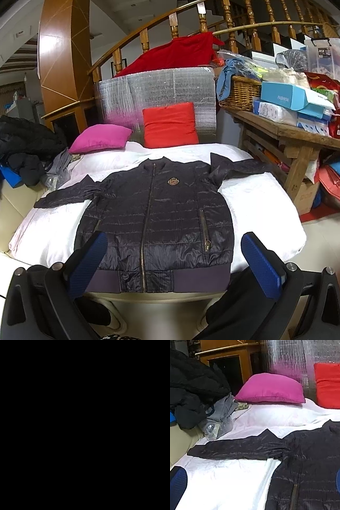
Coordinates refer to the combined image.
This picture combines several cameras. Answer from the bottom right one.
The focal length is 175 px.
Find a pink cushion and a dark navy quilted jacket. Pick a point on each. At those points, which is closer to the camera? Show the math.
Pink cushion: pixel (270, 389), depth ~ 96.6 cm
Dark navy quilted jacket: pixel (321, 473), depth ~ 51.4 cm
Comparison: 51.4 < 96.6
Closer: dark navy quilted jacket
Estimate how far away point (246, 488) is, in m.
0.527
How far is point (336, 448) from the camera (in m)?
0.623
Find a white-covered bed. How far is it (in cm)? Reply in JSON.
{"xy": [222, 486], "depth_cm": 55.1}
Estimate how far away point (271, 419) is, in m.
0.971
